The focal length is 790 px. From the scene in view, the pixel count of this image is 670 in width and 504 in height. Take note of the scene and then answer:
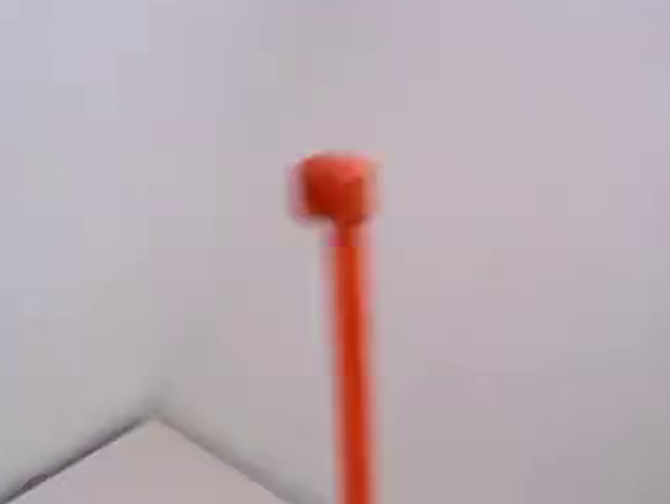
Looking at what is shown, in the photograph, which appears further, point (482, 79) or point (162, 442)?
point (162, 442)

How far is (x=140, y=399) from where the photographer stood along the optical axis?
98.0 cm

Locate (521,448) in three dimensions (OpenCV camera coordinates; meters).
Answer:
(0.222, 0.234, 0.919)

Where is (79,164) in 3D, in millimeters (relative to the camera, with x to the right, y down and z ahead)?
(-200, -67, 635)

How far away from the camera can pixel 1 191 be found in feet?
1.840

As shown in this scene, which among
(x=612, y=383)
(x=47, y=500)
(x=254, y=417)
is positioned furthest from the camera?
(x=254, y=417)

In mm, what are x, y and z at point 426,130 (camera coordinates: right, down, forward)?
(105, -138, 920)

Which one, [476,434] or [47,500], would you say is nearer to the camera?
[47,500]

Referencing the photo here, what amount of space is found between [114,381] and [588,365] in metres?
0.537

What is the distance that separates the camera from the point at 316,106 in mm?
953

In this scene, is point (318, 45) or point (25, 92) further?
point (318, 45)

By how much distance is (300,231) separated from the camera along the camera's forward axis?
97.2 centimetres

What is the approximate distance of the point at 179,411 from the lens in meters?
1.041

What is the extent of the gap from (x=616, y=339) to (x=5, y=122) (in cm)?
66.3

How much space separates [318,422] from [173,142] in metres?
0.414

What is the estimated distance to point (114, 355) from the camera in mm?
850

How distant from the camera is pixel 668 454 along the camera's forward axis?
2.863 ft

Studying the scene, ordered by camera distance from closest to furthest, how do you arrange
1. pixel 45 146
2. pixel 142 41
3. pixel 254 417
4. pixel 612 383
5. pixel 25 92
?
1. pixel 25 92
2. pixel 45 146
3. pixel 142 41
4. pixel 612 383
5. pixel 254 417

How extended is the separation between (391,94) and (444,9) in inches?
4.28

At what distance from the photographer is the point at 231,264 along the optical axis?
100.2 centimetres

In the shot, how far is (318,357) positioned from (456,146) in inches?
11.99

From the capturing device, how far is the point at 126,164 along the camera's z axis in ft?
2.285

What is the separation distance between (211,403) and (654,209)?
1.941 ft
